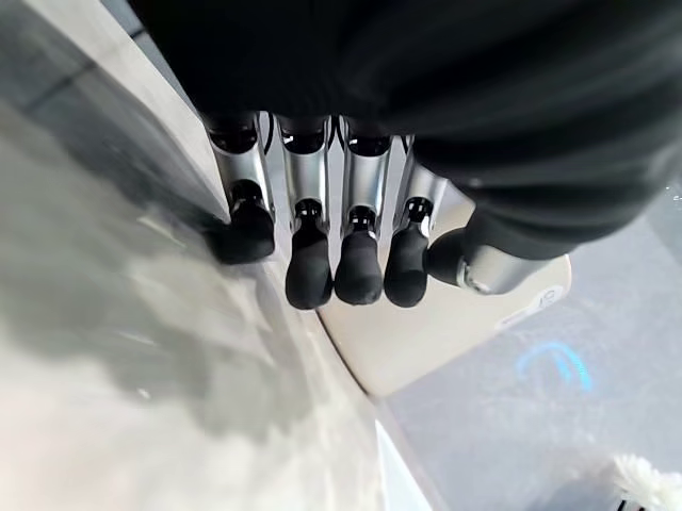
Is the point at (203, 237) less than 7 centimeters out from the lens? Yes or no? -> no
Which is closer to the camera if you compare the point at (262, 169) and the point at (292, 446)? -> the point at (292, 446)
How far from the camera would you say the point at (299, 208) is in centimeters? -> approximately 13.4 centimeters
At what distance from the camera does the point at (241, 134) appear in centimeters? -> approximately 11.3 centimeters
